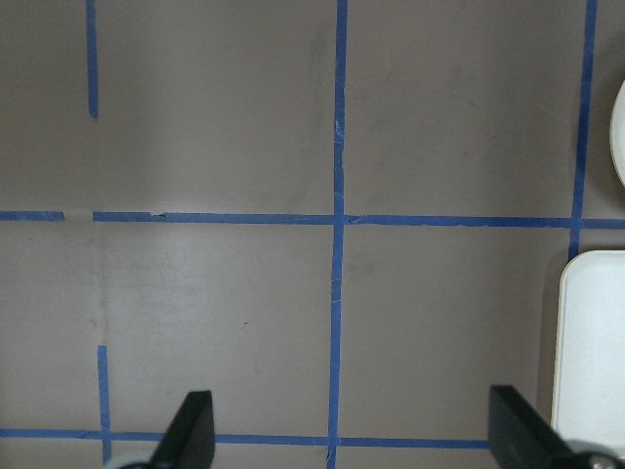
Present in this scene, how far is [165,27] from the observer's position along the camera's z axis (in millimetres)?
439

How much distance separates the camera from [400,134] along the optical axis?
0.447m

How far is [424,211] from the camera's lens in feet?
1.495

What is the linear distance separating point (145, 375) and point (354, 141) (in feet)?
1.073

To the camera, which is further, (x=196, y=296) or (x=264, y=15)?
(x=196, y=296)

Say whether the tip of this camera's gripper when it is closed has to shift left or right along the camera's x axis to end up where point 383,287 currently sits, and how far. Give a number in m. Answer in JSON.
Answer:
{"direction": "right", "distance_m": 0.059}

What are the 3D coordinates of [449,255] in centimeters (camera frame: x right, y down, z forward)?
(13.7, 2.1, 46.0)

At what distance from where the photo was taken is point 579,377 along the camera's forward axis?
469 mm

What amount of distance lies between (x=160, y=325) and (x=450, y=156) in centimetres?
34.3

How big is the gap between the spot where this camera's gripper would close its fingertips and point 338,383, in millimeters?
334

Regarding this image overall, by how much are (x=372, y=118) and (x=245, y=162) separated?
0.133m

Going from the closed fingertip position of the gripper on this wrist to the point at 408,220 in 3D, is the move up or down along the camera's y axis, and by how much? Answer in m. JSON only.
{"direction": "up", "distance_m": 0.072}

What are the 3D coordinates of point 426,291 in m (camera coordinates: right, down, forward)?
(0.114, 0.058, 0.465)

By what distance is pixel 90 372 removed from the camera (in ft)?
1.582

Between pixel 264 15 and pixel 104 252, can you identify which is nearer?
pixel 264 15

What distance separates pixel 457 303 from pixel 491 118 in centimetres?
18.7

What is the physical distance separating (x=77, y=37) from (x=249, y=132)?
19.0 centimetres

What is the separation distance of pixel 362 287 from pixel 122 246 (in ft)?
0.819

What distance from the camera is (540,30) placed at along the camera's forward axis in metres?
0.432

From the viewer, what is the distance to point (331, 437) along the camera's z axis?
486 millimetres

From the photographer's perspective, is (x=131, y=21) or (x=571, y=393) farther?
(x=571, y=393)

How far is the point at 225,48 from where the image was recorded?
44.0cm

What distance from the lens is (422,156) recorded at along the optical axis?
44.9cm

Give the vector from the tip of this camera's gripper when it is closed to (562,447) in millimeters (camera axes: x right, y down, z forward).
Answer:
(49, -5, -49)

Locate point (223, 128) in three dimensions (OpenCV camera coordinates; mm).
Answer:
(-90, -105, 450)
